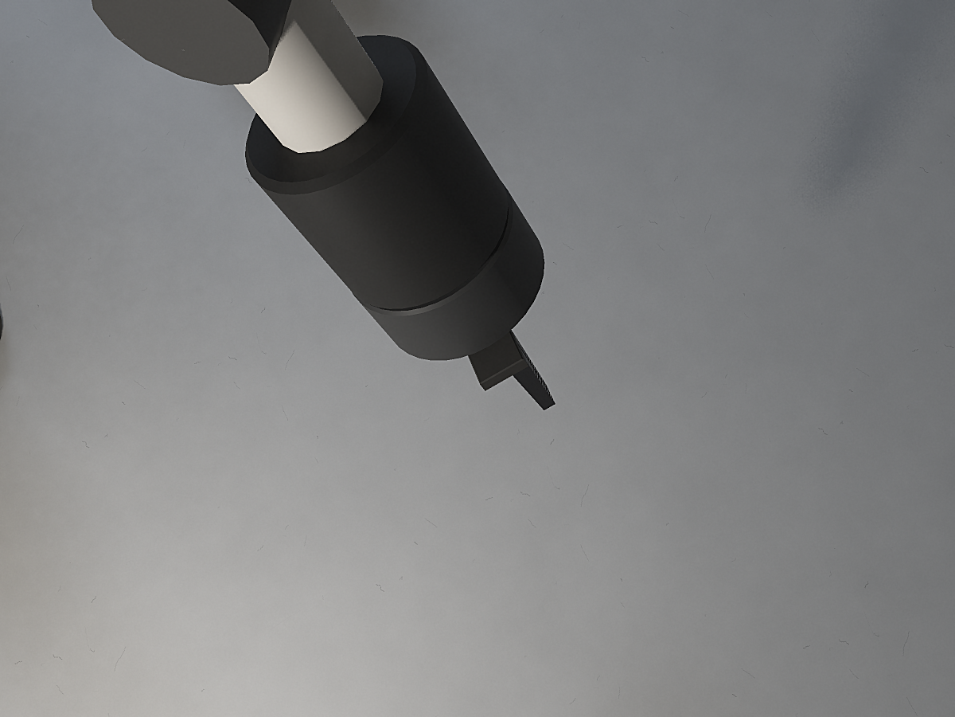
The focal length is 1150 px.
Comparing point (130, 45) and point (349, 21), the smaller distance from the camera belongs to point (130, 45).
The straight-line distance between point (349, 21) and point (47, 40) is 22.0cm.
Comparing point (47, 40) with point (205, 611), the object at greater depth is point (47, 40).
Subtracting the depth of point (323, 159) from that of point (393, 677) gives 29.1cm.
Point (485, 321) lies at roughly 45.3cm from the camera.
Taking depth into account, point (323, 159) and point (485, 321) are 9.9cm apart.
